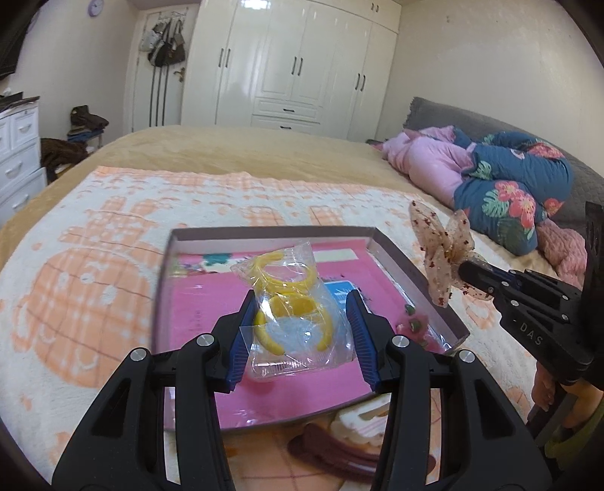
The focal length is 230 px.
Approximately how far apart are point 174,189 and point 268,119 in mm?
2264

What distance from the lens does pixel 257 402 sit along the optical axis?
0.15 meters

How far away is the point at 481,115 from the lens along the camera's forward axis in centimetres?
120.9

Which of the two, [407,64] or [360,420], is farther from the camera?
[407,64]

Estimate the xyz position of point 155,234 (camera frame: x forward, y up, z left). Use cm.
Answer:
(29.0, 0.9, 21.2)

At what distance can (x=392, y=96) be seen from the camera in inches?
90.44

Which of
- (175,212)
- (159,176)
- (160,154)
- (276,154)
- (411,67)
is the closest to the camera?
(175,212)

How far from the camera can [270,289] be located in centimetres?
11.3

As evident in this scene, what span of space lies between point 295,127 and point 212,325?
8.609 feet

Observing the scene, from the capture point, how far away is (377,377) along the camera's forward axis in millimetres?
62

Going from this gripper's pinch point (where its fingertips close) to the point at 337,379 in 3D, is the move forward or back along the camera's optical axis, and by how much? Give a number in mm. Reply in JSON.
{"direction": "forward", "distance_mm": 46}

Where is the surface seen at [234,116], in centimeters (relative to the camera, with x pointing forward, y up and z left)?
(219.5, 134.4, 72.2)

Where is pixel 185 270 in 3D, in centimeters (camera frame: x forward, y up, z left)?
(25.0, -3.5, 13.8)

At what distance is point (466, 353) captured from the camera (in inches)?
2.34

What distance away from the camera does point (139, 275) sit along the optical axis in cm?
22.1

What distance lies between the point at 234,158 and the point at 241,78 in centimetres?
200.0

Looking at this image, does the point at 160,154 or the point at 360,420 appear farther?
the point at 160,154

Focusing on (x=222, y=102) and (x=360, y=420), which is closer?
(x=360, y=420)

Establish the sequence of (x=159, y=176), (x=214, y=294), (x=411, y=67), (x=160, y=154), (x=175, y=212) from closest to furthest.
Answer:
(x=214, y=294) < (x=175, y=212) < (x=159, y=176) < (x=160, y=154) < (x=411, y=67)

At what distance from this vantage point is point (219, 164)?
0.60 metres

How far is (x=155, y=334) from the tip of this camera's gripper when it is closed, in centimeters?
12.1

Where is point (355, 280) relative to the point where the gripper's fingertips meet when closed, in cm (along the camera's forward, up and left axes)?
(16.8, -1.7, -7.1)

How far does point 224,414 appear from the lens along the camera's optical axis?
5.21 inches

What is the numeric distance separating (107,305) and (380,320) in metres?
0.25

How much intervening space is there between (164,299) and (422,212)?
24.6 centimetres

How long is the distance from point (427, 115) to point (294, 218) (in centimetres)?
198.5

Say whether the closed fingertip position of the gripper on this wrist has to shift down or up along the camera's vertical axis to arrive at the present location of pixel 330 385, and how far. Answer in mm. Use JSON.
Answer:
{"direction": "down", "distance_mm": 89}
